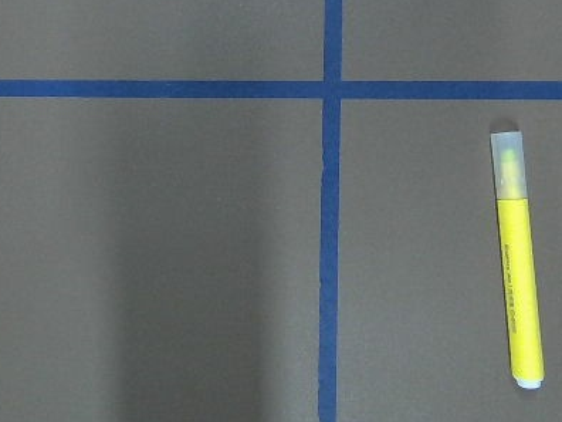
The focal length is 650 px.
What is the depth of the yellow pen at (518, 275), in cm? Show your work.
Real size ≈ 13.3 cm
Opposite edges: (506, 132), (529, 388)
Size in pixels = √((529 − 506)² + (388 − 132)²) = 257 px
Distance from the camera = focal length × real size ÷ size in pixels = 650 × 13.3 ÷ 257 = 33.6 cm
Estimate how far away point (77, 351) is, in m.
0.381
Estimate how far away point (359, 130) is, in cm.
36.5
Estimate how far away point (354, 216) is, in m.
0.365
